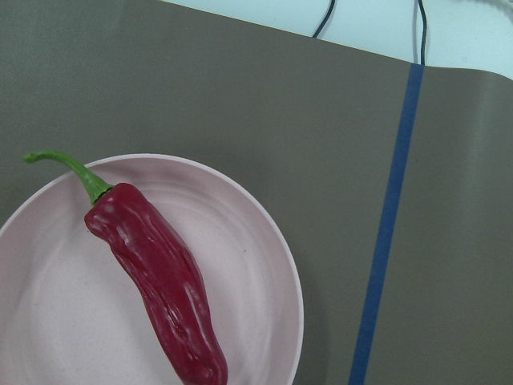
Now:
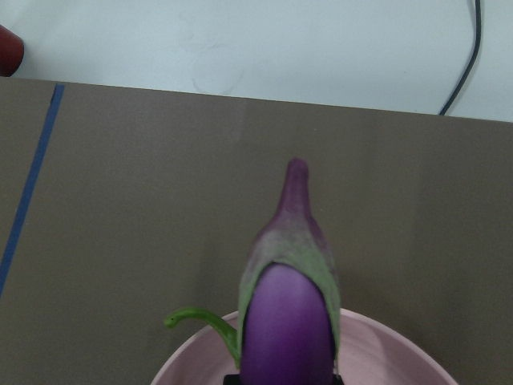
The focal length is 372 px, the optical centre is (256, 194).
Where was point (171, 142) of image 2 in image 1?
[47, 22]
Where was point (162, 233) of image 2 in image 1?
[29, 104]
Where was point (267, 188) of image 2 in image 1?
[138, 73]
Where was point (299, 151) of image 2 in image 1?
[170, 44]
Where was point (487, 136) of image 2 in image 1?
[317, 50]
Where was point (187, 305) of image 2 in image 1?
[49, 170]
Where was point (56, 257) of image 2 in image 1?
out of view
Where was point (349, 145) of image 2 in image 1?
[213, 44]
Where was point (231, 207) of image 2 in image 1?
[102, 86]
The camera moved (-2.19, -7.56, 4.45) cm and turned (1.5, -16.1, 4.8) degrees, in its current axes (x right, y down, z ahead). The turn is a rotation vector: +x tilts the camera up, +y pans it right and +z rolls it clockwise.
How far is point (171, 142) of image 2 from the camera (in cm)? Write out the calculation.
In image 1: (47, 22)
Lens distortion: small
With the camera's turn undone = (47, 22) rotated by (-1.5, 16.1, -4.8) degrees = (159, 63)
Shift in y = 63 - 142 = -79 px
Pixels from centre = 63 - 194 = -131 px
Depth = (focal length · move down - pixels from centre · move ahead) / shift = (372 · (-7.56) - (-131) · 4.45) / (-79) = (-2812.32 - (-582.95)) / (-79) = -2229.37 / (-79) = 28.2 cm
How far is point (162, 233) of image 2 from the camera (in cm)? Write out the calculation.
In image 1: (29, 104)
Lens distortion: small
With the camera's turn undone = (29, 104) rotated by (-1.5, 16.1, -4.8) degrees = (150, 137)
Shift in y = 137 - 233 = -96 px
Pixels from centre = 137 - 194 = -57 px
Depth = (focal length · move down - pixels from centre · move ahead) / shift = (372 · (-7.56) - (-57) · 4.45) / (-96) = (-2812.32 - (-253.65)) / (-96) = -2558.67 / (-96) = 26.7 cm
